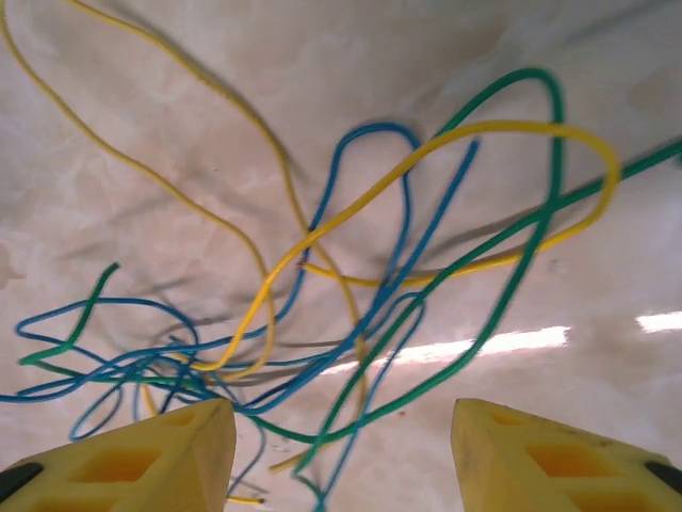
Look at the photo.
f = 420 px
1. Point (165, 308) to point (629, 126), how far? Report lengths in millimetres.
208 millimetres
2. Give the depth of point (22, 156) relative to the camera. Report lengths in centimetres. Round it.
22 centimetres
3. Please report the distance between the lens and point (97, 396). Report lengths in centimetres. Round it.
26 centimetres
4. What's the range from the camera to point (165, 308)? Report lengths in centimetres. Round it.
21 centimetres
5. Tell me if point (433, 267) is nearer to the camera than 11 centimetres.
no
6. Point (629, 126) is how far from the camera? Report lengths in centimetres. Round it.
12 centimetres
